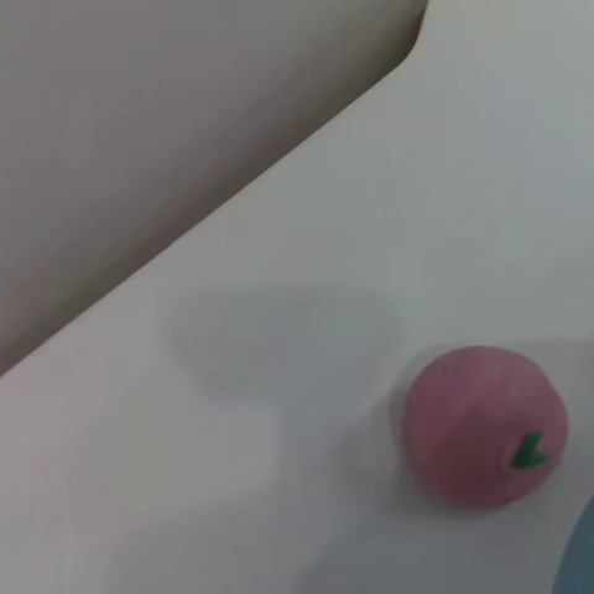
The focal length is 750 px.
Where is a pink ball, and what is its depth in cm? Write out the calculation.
Pixel: (485, 415)
Endpoints: (437, 359), (527, 492)
Size in pixels = sqrt((527 - 437)**2 + (492 - 359)**2) = 161 px
True size ~ 6.1 cm
Distance = focal length * true size / size in pixels = 750 * 6.1 / 161 = 28.4 cm
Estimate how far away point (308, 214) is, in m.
0.370
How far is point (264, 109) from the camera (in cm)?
39.6
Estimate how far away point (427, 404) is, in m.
0.289
